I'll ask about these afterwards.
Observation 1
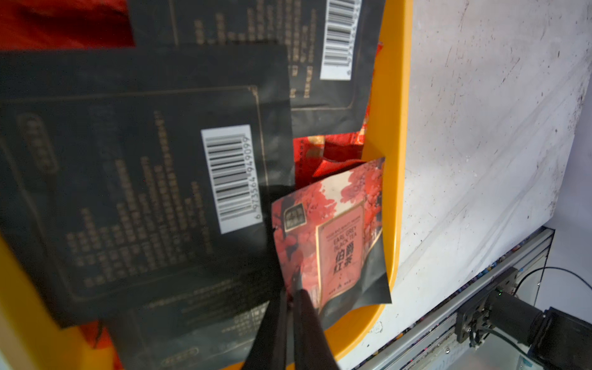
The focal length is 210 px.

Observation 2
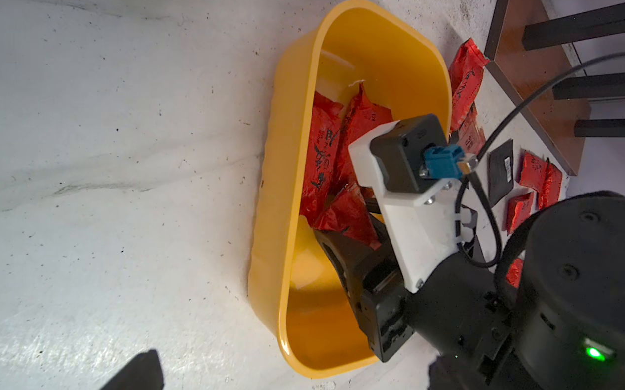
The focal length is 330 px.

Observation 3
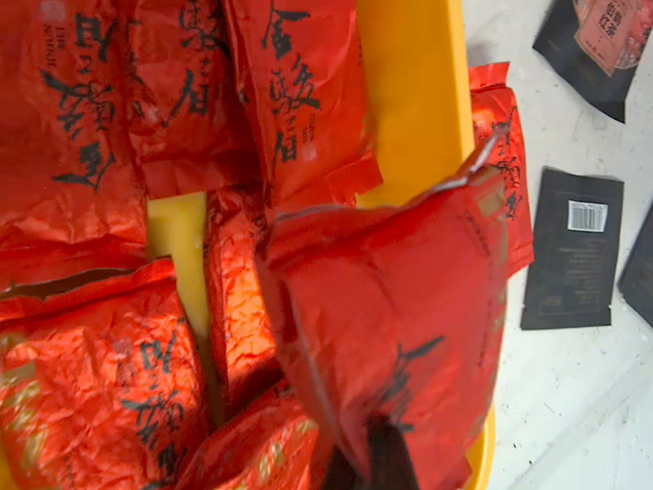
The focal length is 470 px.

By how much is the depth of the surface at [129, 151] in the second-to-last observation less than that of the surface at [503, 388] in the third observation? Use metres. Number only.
0.07
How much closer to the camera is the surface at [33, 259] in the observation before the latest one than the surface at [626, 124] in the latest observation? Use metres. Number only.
0.10
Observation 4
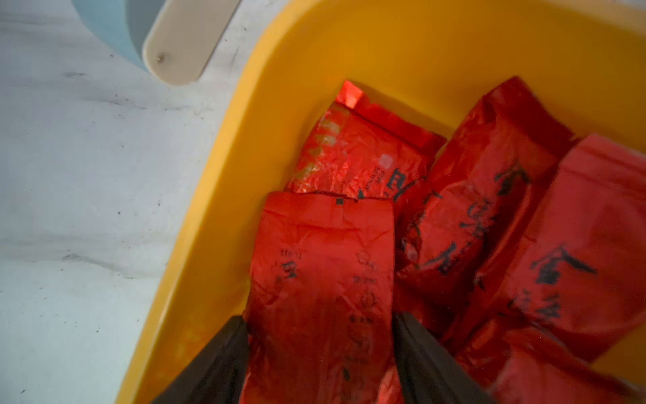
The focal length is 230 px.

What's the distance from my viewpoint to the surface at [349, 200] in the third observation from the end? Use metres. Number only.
0.28
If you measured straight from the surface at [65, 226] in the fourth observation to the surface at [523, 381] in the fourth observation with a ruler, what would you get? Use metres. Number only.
0.24
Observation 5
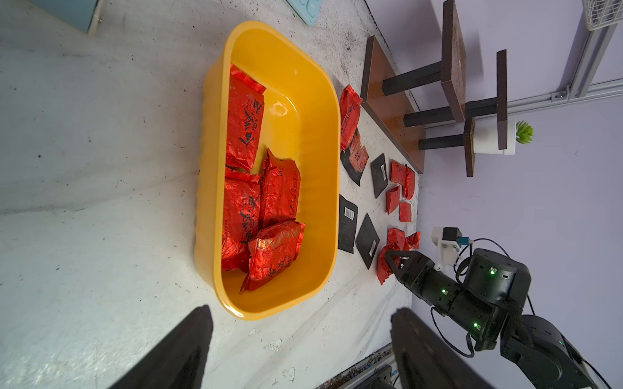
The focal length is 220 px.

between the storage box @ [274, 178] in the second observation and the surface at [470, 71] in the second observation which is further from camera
surface at [470, 71] in the second observation
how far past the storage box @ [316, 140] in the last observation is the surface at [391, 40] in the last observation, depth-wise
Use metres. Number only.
0.26
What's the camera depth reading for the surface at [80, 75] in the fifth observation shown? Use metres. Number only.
0.15
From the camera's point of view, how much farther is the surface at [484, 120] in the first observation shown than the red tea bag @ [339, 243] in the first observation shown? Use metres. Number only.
0.17
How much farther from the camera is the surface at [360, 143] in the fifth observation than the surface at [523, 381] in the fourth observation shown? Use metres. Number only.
0.40
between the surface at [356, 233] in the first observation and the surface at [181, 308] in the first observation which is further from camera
surface at [356, 233] in the first observation
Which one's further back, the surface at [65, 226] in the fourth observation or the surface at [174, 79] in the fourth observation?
surface at [65, 226] in the fourth observation
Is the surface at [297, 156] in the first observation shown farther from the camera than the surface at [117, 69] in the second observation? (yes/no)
no
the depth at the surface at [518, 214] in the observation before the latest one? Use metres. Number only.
0.08
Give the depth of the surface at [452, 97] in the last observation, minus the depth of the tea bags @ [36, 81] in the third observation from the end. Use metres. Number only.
0.28
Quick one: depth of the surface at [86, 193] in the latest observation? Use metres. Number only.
0.16
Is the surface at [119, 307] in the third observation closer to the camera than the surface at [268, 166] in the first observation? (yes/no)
no
